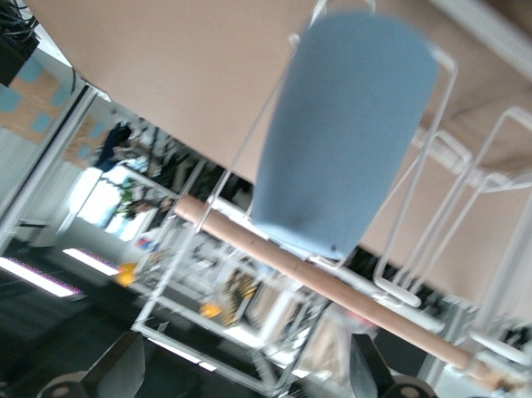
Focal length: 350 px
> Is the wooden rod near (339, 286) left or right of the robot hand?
Right
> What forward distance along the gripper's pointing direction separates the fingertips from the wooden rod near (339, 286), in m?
0.067m
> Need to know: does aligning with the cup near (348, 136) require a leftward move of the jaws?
No
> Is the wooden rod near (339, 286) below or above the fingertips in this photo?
Above
